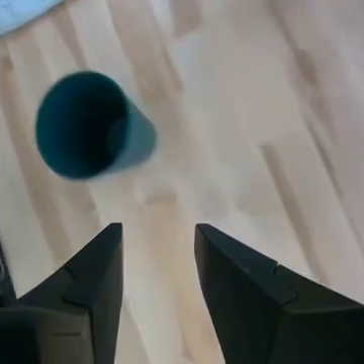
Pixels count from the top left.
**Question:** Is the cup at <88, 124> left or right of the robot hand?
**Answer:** Left

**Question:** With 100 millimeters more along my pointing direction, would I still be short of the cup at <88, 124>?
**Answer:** Yes

